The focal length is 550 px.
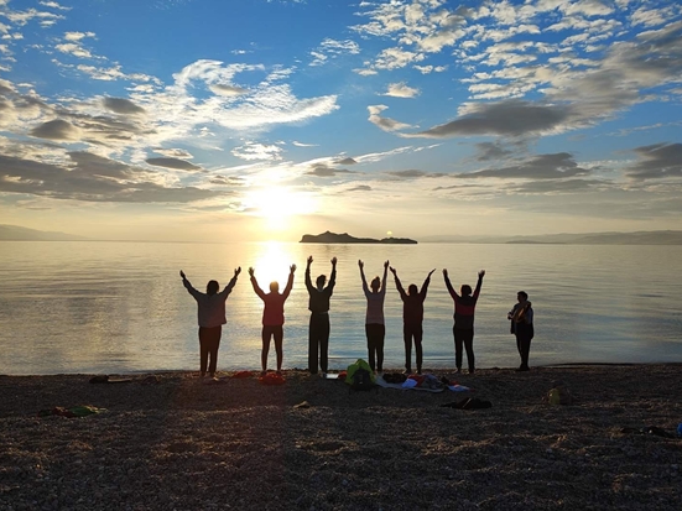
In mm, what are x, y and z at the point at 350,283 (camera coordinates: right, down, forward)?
(848, 2468, 47517)

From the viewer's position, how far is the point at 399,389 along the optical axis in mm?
11620

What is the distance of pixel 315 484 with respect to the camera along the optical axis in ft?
20.3

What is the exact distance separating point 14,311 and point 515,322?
24096 millimetres

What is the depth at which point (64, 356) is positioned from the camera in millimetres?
17744

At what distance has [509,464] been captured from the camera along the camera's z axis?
22.1 ft

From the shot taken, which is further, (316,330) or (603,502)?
(316,330)

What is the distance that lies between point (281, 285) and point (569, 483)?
43.5 metres

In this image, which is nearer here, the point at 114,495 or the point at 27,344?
the point at 114,495

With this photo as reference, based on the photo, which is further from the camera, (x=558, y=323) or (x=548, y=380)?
(x=558, y=323)

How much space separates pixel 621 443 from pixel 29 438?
8.21 metres

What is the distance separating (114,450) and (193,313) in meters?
21.5

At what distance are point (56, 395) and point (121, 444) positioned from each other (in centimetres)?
499

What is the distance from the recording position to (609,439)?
25.3 feet

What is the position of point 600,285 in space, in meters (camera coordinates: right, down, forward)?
(21.36, 2.45, 45.60)

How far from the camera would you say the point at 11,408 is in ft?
34.4

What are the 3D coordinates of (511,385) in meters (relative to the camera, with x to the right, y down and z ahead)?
(3.80, 2.90, 12.31)

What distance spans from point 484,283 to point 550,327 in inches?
892

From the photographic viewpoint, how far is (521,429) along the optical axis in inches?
326

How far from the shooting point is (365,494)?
5902 mm

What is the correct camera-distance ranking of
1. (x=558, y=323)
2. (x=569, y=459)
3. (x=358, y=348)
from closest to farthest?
(x=569, y=459)
(x=358, y=348)
(x=558, y=323)

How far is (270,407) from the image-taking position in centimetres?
979

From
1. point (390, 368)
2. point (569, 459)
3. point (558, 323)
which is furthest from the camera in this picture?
point (558, 323)
